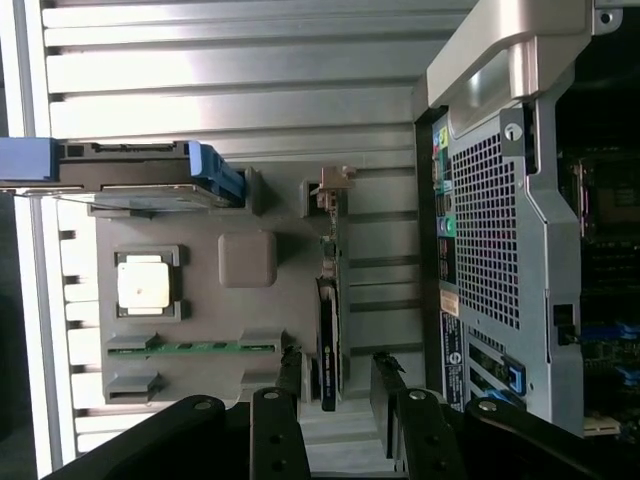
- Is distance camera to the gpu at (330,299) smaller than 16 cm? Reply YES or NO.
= NO.
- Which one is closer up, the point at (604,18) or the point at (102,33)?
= point at (604,18)
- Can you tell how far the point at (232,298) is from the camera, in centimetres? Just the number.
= 34.4
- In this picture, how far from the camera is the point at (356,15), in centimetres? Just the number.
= 34.4
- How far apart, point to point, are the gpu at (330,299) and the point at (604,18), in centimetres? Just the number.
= 21.1
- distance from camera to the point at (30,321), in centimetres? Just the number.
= 34.7
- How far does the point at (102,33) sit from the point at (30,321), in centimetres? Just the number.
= 26.3
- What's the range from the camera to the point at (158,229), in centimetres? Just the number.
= 33.8
